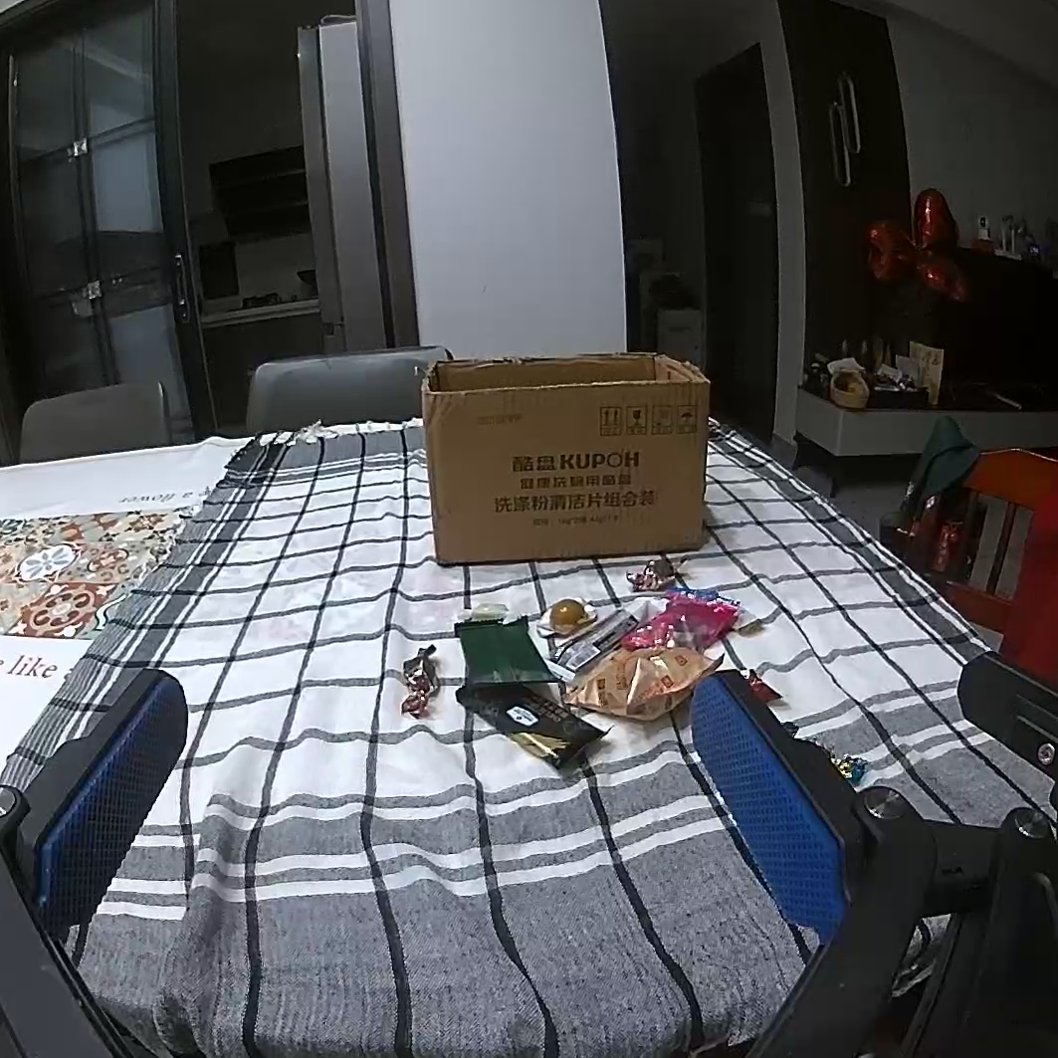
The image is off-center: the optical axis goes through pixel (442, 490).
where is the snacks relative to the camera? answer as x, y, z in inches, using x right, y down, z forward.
(3.5, 3.9, 14.8)
